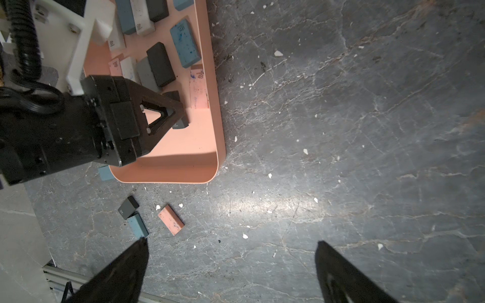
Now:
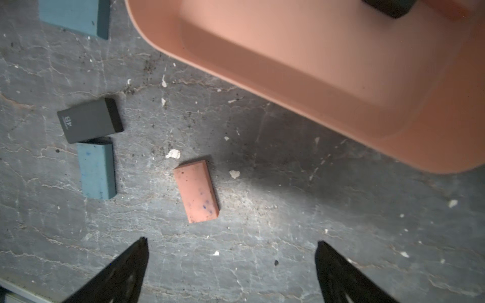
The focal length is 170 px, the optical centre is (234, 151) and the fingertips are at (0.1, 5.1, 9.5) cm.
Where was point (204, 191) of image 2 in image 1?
[171, 218]
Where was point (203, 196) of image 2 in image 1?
[172, 221]
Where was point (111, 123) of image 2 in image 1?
[132, 205]
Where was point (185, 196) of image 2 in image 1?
[166, 224]
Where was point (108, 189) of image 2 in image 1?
[143, 233]
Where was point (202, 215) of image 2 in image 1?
[176, 230]
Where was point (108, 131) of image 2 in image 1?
[133, 209]
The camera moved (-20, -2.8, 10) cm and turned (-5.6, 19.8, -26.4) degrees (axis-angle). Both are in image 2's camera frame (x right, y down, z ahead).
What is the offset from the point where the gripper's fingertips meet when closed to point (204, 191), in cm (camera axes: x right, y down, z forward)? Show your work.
Same point in image 1: (171, 218)
Lens distortion: small
Corrected for the turn = (171, 218) rotated by (5.6, -19.8, 26.4) degrees = (68, 157)
Shift in x = 68 − 204 = -136 px
Pixels from centre = 68 − 234 = -166 px
Depth = (focal length × move right − pixels from centre × move ahead) ÷ shift = (170 × (-20) − (-166) × 10) ÷ (-136) = (-3400 − (-1660)) ÷ (-136) = -1740 ÷ (-136) = 12.8 cm
Right of the camera ≈ -2.2 cm
Down from the camera ≈ 2.8 cm
Offset = (right, down, depth) − fingertips = (-2.2, 2.8, 12.8) − (0.1, 5.1, 9.5) = (-2.3, -2.3, 3.3) cm
Would closing now pinch that exact spot? no
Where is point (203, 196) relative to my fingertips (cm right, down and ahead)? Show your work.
Same point in image 1: (172, 221)
Lens distortion: small
Corrected for the turn = (172, 221) rotated by (5.6, -19.8, 26.4) degrees = (68, 160)
Shift in x = 68 − 203 = -135 px
Pixels from centre = 68 − 234 = -166 px
Depth = (focal length × move right − pixels from centre × move ahead) ÷ shift = (170 × (-20) − (-166) × 10) ÷ (-135) = (-3400 − (-1660)) ÷ (-135) = -1740 ÷ (-135) = 12.9 cm
Right of the camera ≈ -2.3 cm
Down from the camera ≈ 3.2 cm
Offset = (right, down, depth) − fingertips = (-2.3, 3.2, 12.9) − (0.1, 5.1, 9.5) = (-2.4, -1.9, 3.4) cm
Would closing now pinch that exact spot? no
